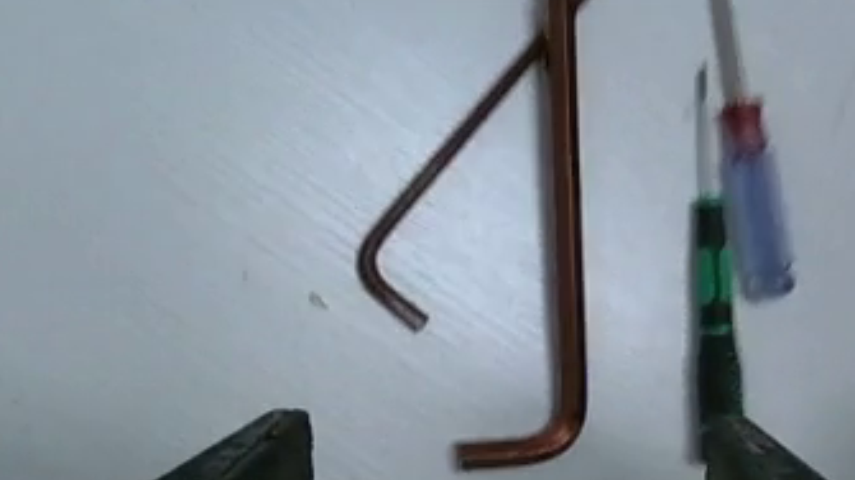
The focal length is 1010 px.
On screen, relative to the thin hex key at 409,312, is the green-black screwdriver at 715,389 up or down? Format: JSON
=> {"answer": "down"}
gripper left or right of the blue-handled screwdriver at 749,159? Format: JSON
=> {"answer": "left"}
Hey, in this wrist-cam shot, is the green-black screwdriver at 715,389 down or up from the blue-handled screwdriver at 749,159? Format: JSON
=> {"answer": "down"}
